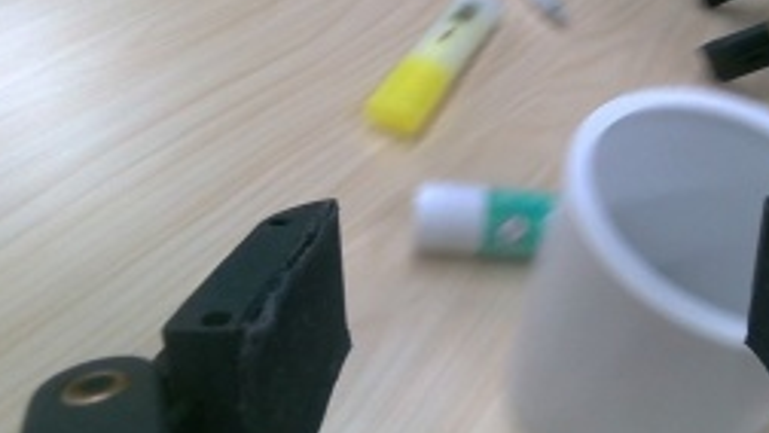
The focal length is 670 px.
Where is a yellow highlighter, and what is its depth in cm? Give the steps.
Pixel: (410, 93)
Edges: (416, 45), (456, 79)
Size in pixels = √((456 − 416)² + (79 − 45)²) = 52 px
Physical size ≈ 2.5 cm
Distance from the camera = focal length × physical size ÷ size in pixels = 670 × 2.5 ÷ 52 = 32.2 cm
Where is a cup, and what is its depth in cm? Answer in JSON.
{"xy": [645, 391], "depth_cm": 16.6}
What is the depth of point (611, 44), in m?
0.387
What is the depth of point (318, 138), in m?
0.292
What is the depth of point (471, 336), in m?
0.238
